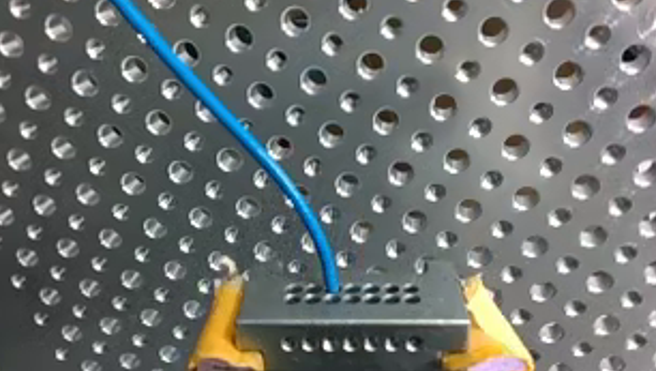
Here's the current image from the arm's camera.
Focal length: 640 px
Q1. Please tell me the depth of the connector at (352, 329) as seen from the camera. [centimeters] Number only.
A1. 11.9

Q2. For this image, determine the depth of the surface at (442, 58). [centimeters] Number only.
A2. 21.1

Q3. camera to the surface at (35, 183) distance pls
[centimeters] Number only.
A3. 25.5

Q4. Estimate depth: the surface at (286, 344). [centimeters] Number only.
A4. 12.1

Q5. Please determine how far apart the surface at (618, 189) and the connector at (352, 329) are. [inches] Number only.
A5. 5.6

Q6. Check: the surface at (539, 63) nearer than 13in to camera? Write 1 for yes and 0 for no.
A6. 1

